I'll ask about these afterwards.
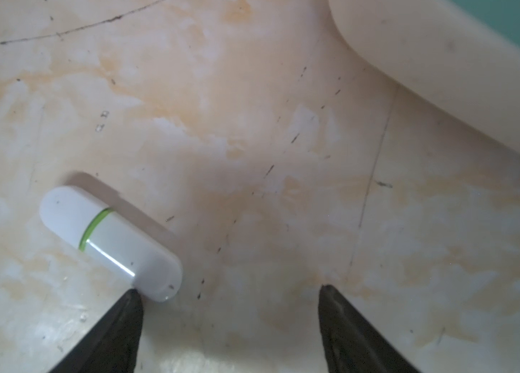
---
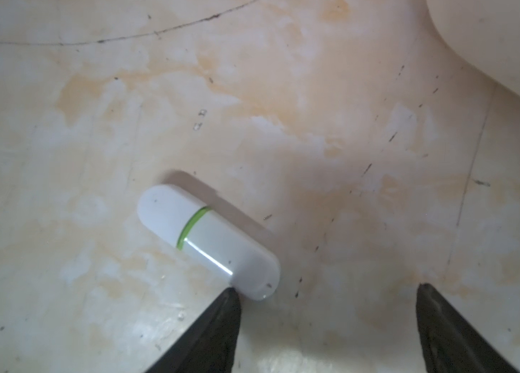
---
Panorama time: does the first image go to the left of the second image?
No
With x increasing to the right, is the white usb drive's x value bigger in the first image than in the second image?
No
